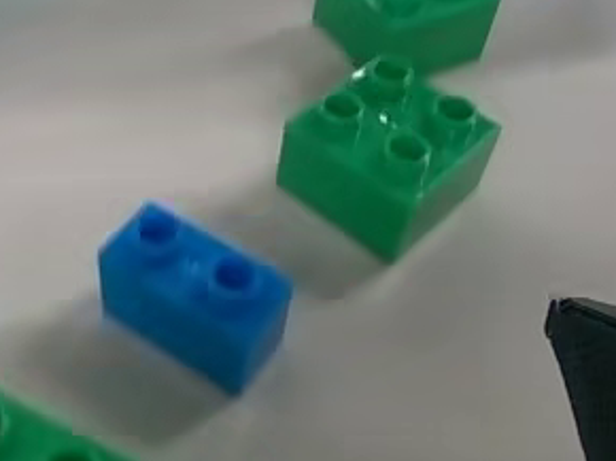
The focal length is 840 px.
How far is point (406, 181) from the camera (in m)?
0.16
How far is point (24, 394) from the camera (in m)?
0.15
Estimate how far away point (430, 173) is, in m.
0.17
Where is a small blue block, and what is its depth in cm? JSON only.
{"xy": [181, 287], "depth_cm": 14.7}
